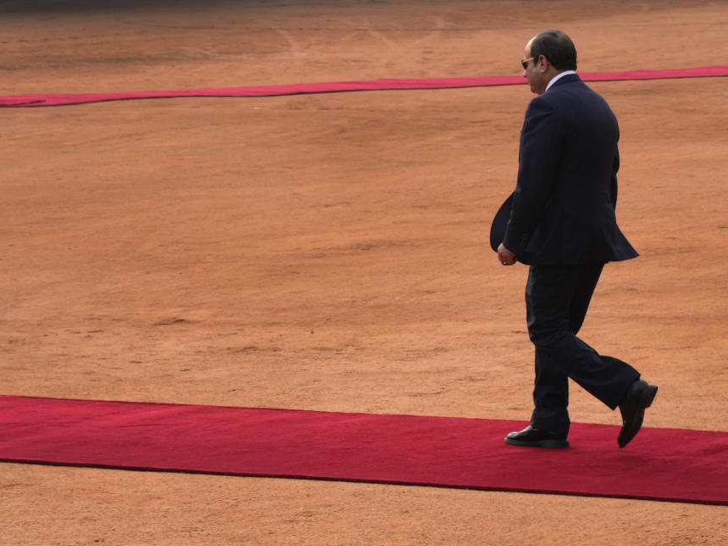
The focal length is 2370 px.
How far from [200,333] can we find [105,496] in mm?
5798

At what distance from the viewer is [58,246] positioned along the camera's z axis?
21.2 meters

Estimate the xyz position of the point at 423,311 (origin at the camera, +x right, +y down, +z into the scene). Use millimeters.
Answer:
(411, 267, 16294)

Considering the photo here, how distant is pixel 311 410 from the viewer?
39.3 feet

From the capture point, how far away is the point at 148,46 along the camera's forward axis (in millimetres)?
52471

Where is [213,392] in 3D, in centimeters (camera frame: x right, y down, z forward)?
(-81, 65, 1282)

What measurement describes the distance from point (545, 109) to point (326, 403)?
2843mm

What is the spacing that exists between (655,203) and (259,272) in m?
5.50

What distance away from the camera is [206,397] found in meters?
12.6

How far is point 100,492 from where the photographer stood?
9.91m

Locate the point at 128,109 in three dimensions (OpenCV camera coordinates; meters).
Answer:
(-3.69, -2.56, 37.09)

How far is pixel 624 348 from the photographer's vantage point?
14.1 meters

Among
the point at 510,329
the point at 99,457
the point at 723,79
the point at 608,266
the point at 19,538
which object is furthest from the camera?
the point at 723,79

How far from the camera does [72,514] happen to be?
9492mm

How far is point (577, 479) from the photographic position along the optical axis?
385 inches

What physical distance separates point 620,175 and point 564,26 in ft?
101

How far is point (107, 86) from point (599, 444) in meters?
32.5

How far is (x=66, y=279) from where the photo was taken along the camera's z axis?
18.9 metres

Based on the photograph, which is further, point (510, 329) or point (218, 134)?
point (218, 134)

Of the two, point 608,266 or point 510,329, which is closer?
point 510,329

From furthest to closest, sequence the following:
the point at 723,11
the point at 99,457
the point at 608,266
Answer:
the point at 723,11, the point at 608,266, the point at 99,457

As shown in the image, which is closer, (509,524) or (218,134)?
(509,524)

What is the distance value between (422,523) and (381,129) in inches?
920
